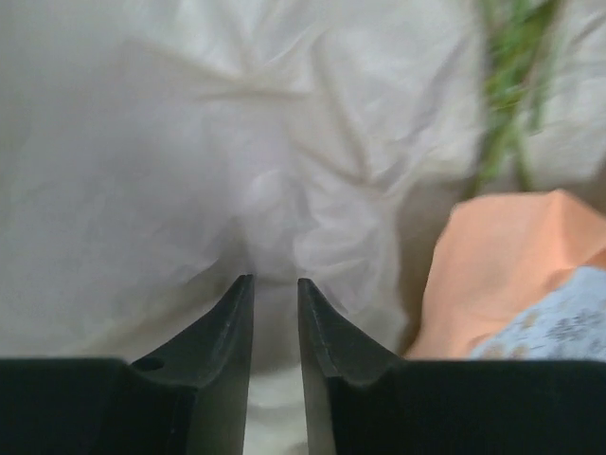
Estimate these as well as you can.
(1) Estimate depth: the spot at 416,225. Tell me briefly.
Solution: The depth of the spot at 416,225 is 209mm.
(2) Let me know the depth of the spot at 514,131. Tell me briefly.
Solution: The scene depth at the spot at 514,131 is 226mm.
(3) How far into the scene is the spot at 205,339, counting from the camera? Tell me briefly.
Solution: The spot at 205,339 appears at a camera distance of 85mm.
